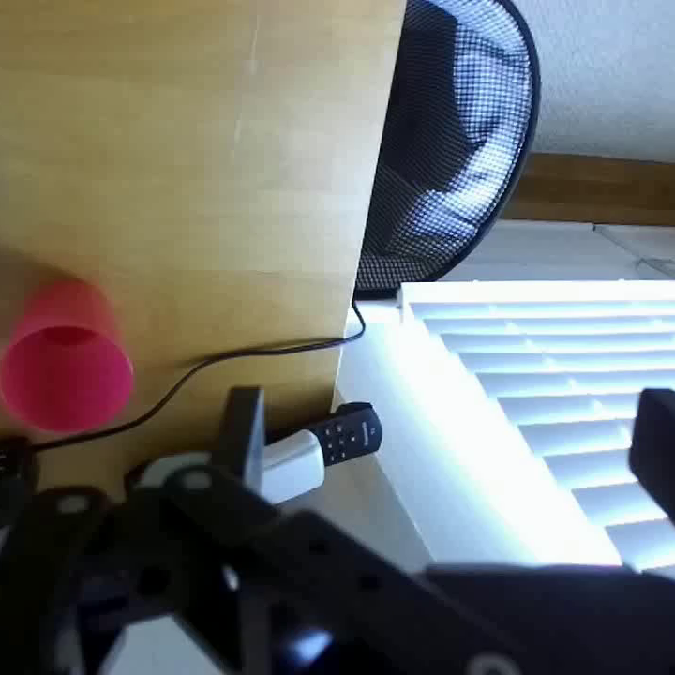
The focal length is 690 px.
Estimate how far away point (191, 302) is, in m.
0.501
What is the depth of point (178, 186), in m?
0.455
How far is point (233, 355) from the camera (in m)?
0.534
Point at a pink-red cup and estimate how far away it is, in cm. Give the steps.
Pixel: (66, 371)
Opposite edges: (33, 296), (84, 431)
Span in the image = sqrt((84 - 33)**2 + (431 - 296)**2) = 144 px
Real span ~ 9.1 cm
Distance from the camera = focal length * real span / span in the image = 690 * 9.1 / 144 = 43.6 cm
